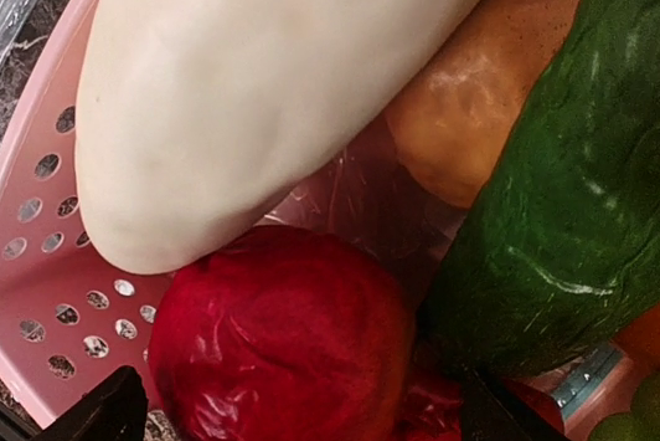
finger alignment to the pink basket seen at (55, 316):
left: 76 millimeters, then up: 2 millimeters
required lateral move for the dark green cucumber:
right
